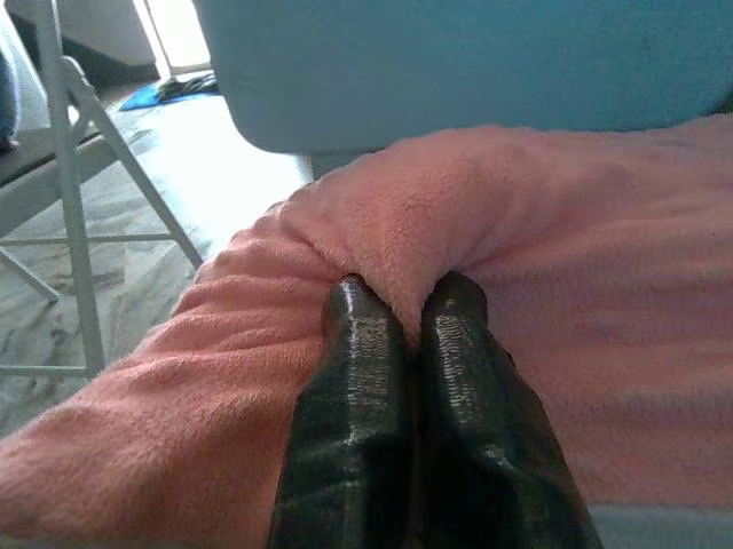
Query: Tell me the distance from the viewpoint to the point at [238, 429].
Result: 78 millimetres.
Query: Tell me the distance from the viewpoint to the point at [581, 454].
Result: 82 millimetres.
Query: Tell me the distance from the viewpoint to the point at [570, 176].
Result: 121 millimetres.
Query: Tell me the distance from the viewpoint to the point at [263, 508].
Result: 72 millimetres.
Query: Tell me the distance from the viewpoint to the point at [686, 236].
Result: 108 millimetres.
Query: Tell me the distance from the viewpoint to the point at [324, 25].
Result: 296 millimetres.
